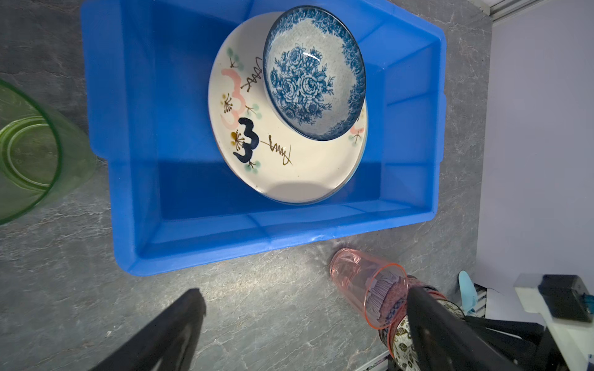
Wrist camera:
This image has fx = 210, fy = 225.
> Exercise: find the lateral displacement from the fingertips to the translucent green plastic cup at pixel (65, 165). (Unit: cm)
Relative to the jaws, the side-to-side position of the translucent green plastic cup at pixel (65, 165) is 15 centimeters left.
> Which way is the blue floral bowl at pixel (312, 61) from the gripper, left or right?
Relative to the end effector, the blue floral bowl at pixel (312, 61) falls on the right.
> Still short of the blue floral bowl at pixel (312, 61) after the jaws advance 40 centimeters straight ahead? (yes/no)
No
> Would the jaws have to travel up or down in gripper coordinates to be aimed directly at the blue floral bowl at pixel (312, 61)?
In the gripper's frame, pointing straight at the blue floral bowl at pixel (312, 61) requires the gripper to move up.
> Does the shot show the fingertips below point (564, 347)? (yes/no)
No.
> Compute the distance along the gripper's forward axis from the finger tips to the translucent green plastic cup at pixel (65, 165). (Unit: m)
The approach depth from the fingertips to the translucent green plastic cup at pixel (65, 165) is about 0.06 meters.
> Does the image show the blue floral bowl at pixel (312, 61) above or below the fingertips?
The blue floral bowl at pixel (312, 61) appears above the fingertips in the image.
